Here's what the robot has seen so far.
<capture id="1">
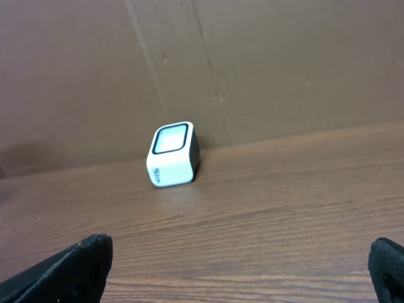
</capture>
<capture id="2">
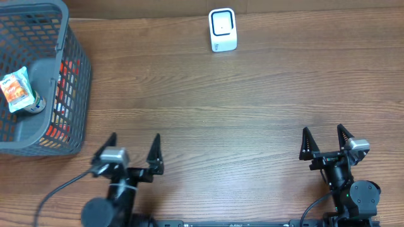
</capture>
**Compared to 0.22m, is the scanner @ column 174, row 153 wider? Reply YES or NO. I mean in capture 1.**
NO

